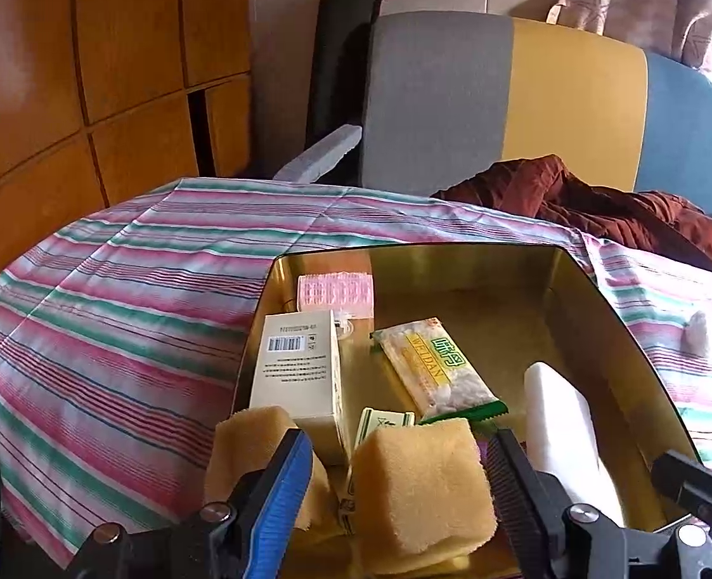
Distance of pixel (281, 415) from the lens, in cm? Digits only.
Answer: 16.3
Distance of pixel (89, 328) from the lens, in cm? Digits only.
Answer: 35.4
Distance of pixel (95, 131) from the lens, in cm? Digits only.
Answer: 67.9
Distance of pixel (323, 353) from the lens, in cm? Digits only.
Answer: 23.5
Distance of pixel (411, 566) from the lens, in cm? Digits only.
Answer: 13.2
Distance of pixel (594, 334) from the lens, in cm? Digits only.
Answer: 27.7
